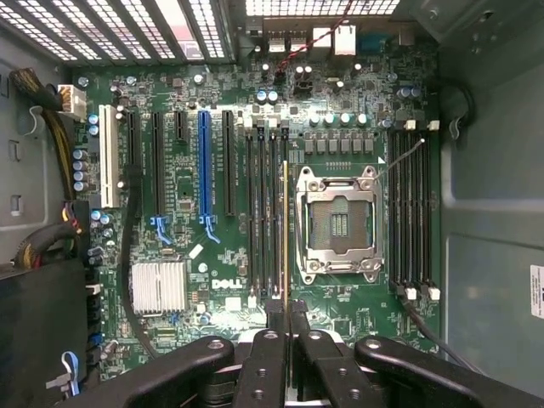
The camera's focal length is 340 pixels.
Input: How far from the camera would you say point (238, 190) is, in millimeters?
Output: The depth is 294 millimeters.
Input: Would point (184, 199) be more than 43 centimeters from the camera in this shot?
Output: No.
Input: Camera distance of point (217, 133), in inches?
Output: 11.5 inches.
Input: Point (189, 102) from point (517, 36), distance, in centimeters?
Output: Roughly 24.1 centimeters in a straight line.
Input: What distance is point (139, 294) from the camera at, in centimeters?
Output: Approximately 28.7 centimeters.
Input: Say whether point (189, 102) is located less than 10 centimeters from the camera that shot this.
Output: No.
